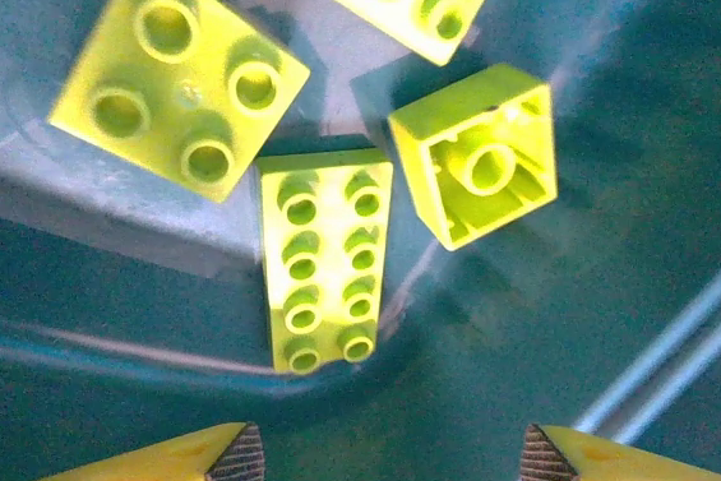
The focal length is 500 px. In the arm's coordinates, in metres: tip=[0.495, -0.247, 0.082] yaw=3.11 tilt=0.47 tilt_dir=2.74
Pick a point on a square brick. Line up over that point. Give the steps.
Square brick: at (179, 79)
Where the gripper would land: (311, 294)
Error right in the image: about -0.020 m
Error up in the image: about 0.059 m
Image right, in the arm's axes = (cos(yaw), sin(yaw)) = (cos(3.11), sin(3.11)) = (-1.000, 0.032)
Image up, in the arm's axes = (-sin(yaw), cos(yaw)) = (-0.032, -1.000)
Move = error right * image right + error up * image up = -0.020 * (-1.000, 0.032) + 0.059 * (-0.032, -1.000) = (0.018, -0.060) m
Goal = tip + move = (0.495, -0.247) + (0.018, -0.060) = (0.513, -0.307) m
Length of the move = sqrt(0.018^2 + (-0.060)^2) = 0.063 m
Already lined up (within 0.02 m)? 0.063 >= 0.02, so no
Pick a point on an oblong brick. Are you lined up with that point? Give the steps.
Oblong brick: at (322, 262)
Where the gripper would land: (311, 294)
Error right in the image: about 0.004 m
Error up in the image: about 0.008 m
Image right, in the arm's axes = (cos(yaw), sin(yaw)) = (cos(3.11), sin(3.11)) = (-1.000, 0.032)
Image up, in the arm's axes = (-sin(yaw), cos(yaw)) = (-0.032, -1.000)
Move = error right * image right + error up * image up = 0.004 * (-1.000, 0.032) + 0.008 * (-0.032, -1.000) = (-0.004, -0.008) m
Goal = tip + move = (0.495, -0.247) + (-0.004, -0.008) = (0.491, -0.255) m
Length of the move = sqrt((-0.004)^2 + (-0.008)^2) = 0.009 m
Lined up (within 0.02 m)? 0.009 < 0.02, so yes
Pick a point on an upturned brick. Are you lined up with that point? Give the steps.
Upturned brick: at (481, 172)
Where the gripper would land: (311, 294)
Error right in the image: about 0.043 m
Error up in the image: about 0.029 m
Image right, in the arm's axes = (cos(yaw), sin(yaw)) = (cos(3.11), sin(3.11)) = (-1.000, 0.032)
Image up, in the arm's axes = (-sin(yaw), cos(yaw)) = (-0.032, -1.000)
Move = error right * image right + error up * image up = 0.043 * (-1.000, 0.032) + 0.029 * (-0.032, -1.000) = (-0.044, -0.028) m
Goal = tip + move = (0.495, -0.247) + (-0.044, -0.028) = (0.451, -0.275) m
Length of the move = sqrt((-0.044)^2 + (-0.028)^2) = 0.052 m
Lined up (within 0.02 m)? 0.052 >= 0.02, so no
